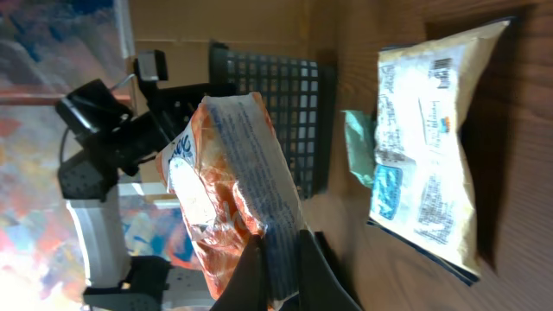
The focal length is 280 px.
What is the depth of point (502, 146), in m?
0.22
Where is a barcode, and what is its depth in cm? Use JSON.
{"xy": [442, 64], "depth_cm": 22.5}
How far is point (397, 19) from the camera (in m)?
0.37
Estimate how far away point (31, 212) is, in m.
1.09
